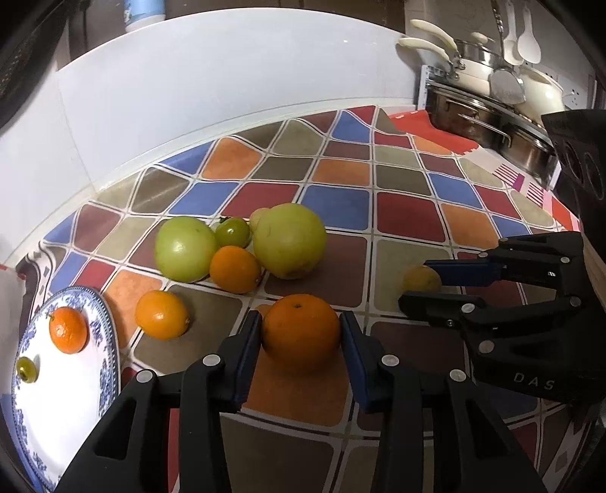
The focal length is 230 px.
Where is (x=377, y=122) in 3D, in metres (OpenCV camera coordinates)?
(0.153, -0.266, 0.385)

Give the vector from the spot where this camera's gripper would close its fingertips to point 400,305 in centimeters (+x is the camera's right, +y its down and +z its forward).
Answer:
(6.2, -0.5, 0.2)

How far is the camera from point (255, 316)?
4.36 inches

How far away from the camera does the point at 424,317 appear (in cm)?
12.1

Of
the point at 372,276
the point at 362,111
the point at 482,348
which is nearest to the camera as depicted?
the point at 482,348

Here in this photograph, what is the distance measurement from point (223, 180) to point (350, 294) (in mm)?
218

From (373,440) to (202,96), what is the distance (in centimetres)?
39.3

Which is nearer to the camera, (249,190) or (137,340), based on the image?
(137,340)

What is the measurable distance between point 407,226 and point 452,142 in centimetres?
37.4

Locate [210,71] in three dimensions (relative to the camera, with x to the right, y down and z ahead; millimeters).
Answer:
(-122, -255, 224)

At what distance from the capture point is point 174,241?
14.0cm

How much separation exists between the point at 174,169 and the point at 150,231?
0.319ft

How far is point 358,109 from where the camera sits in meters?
0.373

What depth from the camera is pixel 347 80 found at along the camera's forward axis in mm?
347

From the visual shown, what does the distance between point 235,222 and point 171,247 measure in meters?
0.055

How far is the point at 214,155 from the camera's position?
0.912 ft

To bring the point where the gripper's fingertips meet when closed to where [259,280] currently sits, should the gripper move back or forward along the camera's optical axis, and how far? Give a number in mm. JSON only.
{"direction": "forward", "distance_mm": 25}

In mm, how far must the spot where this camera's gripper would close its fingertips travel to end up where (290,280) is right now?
39

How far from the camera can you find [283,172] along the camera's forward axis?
0.277 meters

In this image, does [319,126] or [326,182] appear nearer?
[326,182]

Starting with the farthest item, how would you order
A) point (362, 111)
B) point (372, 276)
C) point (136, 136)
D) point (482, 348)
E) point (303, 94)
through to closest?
point (362, 111) > point (303, 94) > point (136, 136) > point (372, 276) > point (482, 348)

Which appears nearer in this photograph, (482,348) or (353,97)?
(482,348)

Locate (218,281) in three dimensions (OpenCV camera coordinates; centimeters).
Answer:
(-5.3, 1.6, 14.5)

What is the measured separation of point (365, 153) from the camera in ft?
1.018

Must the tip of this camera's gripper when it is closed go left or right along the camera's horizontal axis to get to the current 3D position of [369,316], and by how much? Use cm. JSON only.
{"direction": "right", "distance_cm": 4.5}

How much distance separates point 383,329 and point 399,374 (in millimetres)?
68

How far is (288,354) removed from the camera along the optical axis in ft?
0.326
